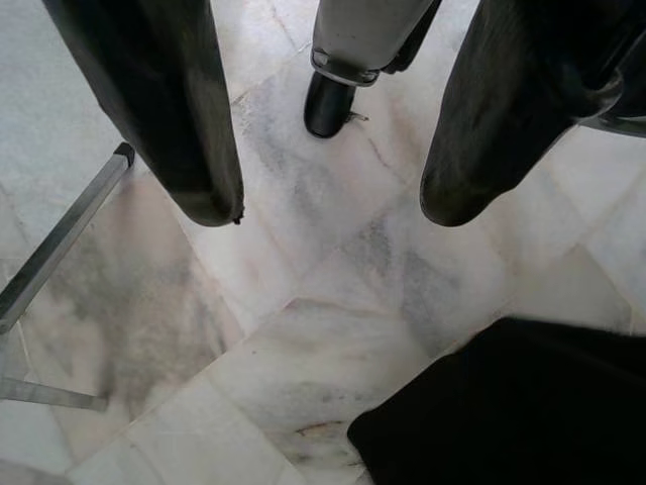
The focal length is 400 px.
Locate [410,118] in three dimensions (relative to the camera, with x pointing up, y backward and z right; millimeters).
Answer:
(211, -649, 138)

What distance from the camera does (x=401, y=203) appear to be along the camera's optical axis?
66.8cm

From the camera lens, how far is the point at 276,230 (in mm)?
658

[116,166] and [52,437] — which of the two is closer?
[116,166]

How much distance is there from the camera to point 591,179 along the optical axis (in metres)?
0.693

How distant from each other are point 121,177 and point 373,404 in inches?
22.26

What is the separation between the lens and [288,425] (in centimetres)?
70.2

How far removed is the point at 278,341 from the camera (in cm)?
68.2

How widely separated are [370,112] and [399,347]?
39.6cm

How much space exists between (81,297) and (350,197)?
1.535 ft

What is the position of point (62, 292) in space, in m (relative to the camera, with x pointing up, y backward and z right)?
(-0.069, -0.645, -0.425)

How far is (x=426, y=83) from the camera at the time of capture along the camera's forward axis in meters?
0.641

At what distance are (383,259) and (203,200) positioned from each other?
60.8 cm

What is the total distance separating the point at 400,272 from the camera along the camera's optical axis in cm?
68.3

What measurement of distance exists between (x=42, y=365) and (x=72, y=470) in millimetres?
191

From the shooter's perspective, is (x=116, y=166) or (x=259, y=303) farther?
(x=259, y=303)

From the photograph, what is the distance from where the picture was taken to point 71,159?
619 millimetres

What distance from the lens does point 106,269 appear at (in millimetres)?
646

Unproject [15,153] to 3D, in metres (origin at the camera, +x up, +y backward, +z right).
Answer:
(0.149, -0.612, -0.476)

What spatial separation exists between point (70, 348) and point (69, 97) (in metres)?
0.398
